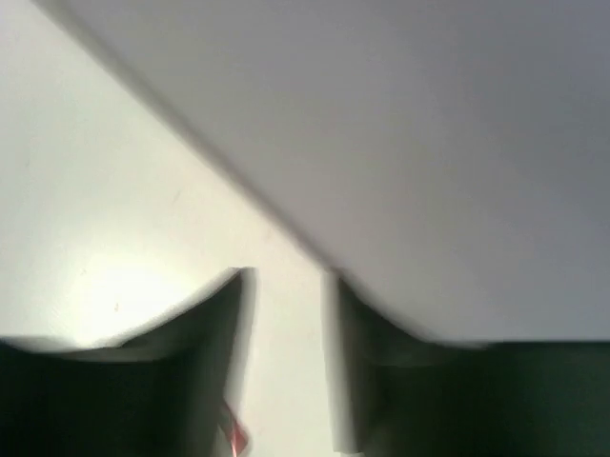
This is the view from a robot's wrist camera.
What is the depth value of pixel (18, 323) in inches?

14.6 inches

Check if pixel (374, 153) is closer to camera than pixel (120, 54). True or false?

true

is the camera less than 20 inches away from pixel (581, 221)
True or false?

true

